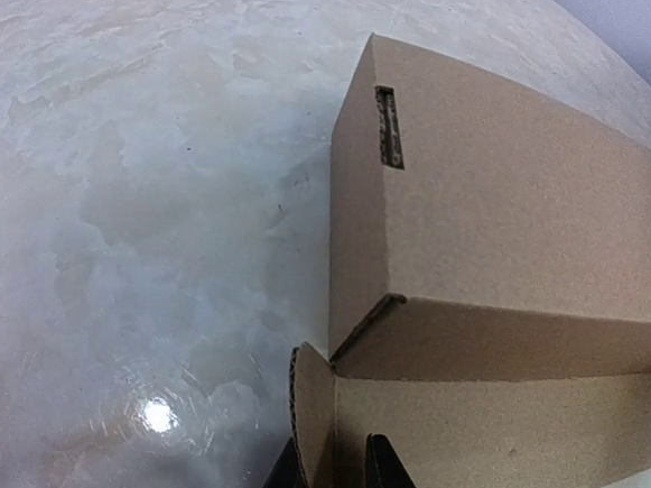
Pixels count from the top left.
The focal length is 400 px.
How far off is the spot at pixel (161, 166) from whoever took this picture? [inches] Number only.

5.3

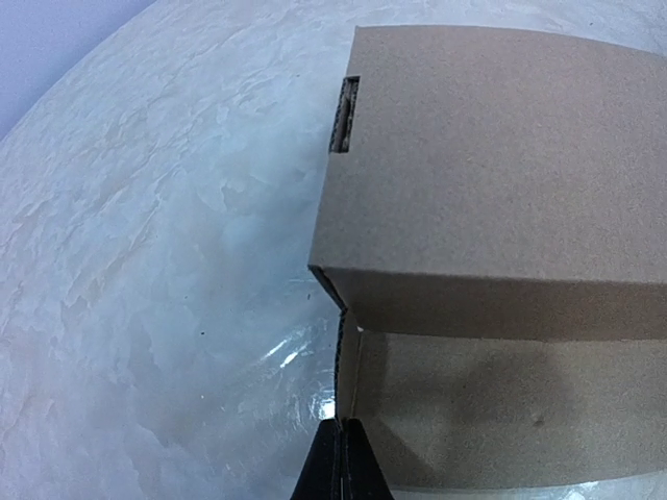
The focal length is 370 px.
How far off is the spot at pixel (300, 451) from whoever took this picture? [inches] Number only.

4.3

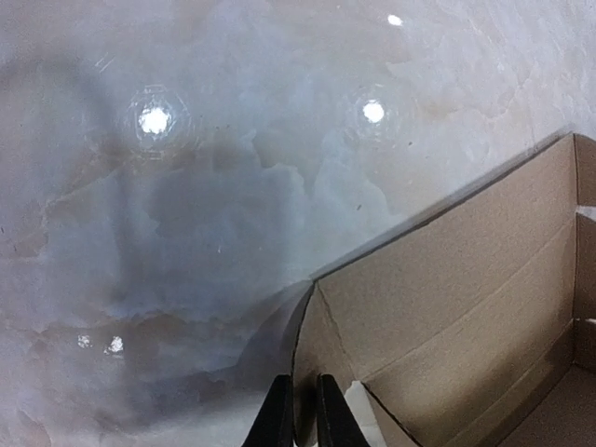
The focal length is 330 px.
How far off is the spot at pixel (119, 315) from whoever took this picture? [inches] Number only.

3.4

